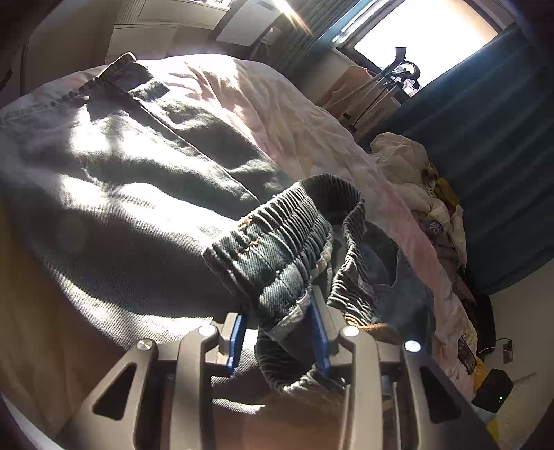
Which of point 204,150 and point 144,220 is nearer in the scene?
point 144,220

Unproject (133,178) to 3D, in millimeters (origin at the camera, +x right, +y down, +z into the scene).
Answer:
(-114, -46, 137)

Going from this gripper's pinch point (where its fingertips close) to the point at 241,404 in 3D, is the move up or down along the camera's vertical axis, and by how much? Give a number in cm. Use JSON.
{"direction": "down", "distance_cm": 8.2}

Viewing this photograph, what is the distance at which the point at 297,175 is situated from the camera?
0.306 meters

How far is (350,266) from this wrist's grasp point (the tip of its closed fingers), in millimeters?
58

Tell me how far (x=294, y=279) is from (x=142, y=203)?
11.7cm

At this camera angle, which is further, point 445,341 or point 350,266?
point 445,341

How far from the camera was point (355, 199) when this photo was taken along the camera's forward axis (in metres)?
0.201

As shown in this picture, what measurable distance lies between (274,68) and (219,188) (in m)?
1.556

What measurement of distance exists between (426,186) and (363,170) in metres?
0.826

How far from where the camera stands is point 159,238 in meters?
0.127

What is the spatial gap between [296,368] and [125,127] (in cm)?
24.9

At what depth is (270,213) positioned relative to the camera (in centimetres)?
12.9

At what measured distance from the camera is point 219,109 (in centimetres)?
26.2

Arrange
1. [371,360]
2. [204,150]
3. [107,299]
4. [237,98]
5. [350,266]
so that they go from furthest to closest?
[237,98], [204,150], [350,266], [107,299], [371,360]

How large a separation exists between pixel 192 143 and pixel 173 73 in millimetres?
182

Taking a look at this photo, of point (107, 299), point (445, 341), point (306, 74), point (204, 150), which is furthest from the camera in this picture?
point (306, 74)

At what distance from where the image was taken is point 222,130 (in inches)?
8.17

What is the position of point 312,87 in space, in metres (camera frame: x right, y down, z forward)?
(0.251, -1.069, 1.244)

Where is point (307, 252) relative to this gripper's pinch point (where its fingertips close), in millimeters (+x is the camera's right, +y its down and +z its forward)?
(19, -24, 4)

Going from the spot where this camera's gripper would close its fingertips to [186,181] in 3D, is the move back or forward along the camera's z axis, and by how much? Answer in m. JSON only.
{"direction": "forward", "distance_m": 0.036}

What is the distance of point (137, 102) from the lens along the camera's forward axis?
163mm

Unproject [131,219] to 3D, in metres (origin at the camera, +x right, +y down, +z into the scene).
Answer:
(-0.097, -0.011, 0.117)

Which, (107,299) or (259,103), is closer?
(107,299)

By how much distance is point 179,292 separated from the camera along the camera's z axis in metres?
0.127

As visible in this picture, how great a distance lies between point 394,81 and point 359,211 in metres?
1.162

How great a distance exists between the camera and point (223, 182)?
0.622ft
